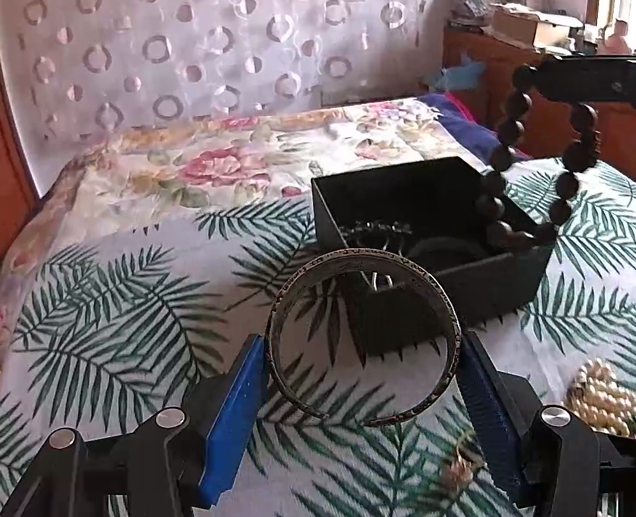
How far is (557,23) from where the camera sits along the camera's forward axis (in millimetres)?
1292

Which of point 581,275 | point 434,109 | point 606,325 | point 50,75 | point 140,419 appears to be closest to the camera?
point 140,419

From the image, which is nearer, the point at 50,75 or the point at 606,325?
the point at 606,325

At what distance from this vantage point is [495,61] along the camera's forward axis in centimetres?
161.6

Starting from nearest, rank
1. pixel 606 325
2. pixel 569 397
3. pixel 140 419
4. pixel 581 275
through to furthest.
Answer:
pixel 569 397
pixel 140 419
pixel 606 325
pixel 581 275

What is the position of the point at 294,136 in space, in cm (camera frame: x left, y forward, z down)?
(8.1, 122.4, -39.0)

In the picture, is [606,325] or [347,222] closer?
[606,325]

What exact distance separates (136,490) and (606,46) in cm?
188.9

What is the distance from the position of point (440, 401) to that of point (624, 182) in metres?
0.392

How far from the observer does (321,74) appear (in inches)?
76.99

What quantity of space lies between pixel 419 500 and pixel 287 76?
2.078m

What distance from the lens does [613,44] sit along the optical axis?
43.23 inches

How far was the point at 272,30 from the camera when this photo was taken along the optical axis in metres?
1.748

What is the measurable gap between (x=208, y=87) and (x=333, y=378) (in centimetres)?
197.1

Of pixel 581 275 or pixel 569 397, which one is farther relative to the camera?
pixel 581 275

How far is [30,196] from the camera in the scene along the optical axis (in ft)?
3.307

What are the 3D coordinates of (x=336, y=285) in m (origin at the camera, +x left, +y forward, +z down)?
(-0.013, 0.279, 0.019)

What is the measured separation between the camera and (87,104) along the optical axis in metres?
1.689

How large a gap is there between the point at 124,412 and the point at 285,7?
2.002m

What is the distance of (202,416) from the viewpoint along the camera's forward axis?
0.255 ft

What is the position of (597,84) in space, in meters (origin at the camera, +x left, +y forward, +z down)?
(-0.106, 0.112, -0.067)

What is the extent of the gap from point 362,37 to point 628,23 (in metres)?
1.347

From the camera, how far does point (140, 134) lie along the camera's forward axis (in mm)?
1267
